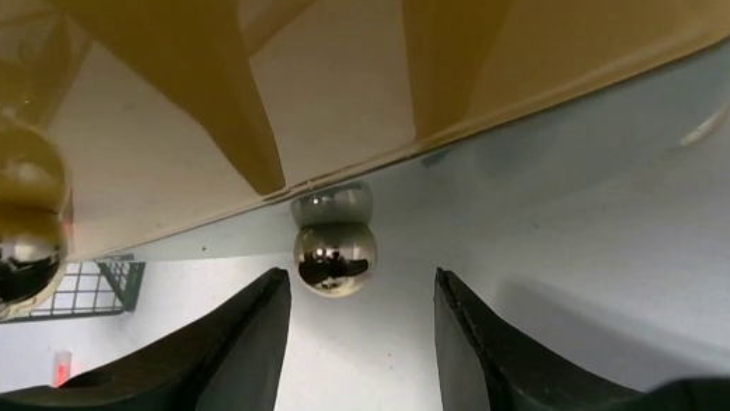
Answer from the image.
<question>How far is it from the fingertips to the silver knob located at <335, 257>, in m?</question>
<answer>0.011 meters</answer>
